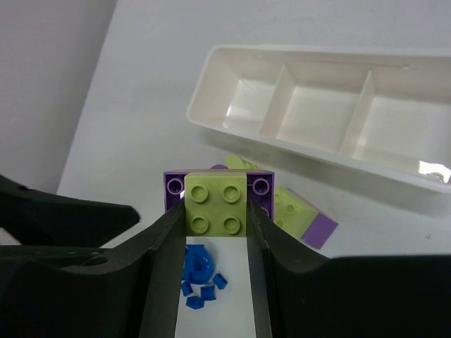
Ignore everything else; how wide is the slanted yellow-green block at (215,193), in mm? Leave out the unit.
30
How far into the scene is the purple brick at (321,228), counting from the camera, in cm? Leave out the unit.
26.3
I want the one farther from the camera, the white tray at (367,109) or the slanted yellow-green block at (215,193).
white tray
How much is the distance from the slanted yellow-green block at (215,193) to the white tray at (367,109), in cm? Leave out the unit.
19.9
